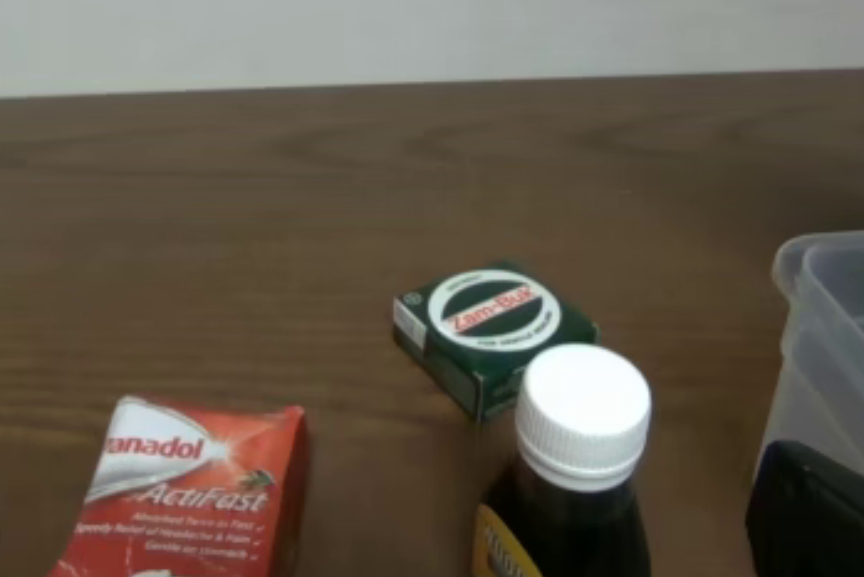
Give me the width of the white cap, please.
2.8 centimeters.
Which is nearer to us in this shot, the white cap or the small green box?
The white cap.
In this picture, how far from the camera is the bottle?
19.8 centimeters.
